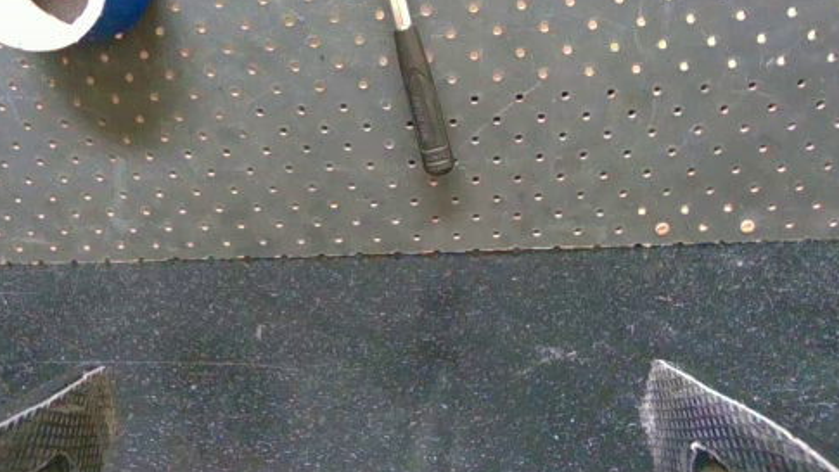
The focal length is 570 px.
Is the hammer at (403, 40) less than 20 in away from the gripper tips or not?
yes
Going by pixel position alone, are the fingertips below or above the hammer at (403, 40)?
below
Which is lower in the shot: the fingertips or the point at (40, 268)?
the fingertips
